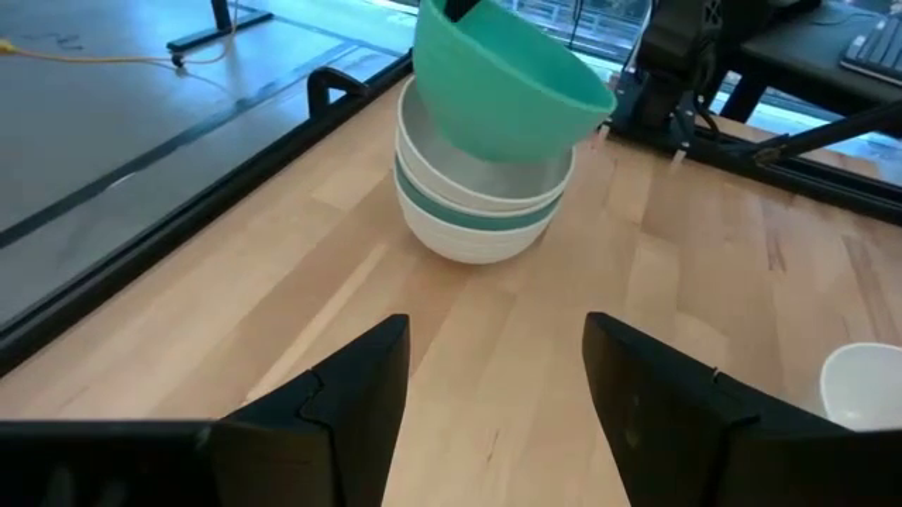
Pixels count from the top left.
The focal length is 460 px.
**in the cam frame, jaws up or down toward the teal bowl @ <492, 78>**
Up

**how far forward along the approach axis is the teal bowl @ <492, 78> relative to the finger tips
(in inches)**
7.2 in

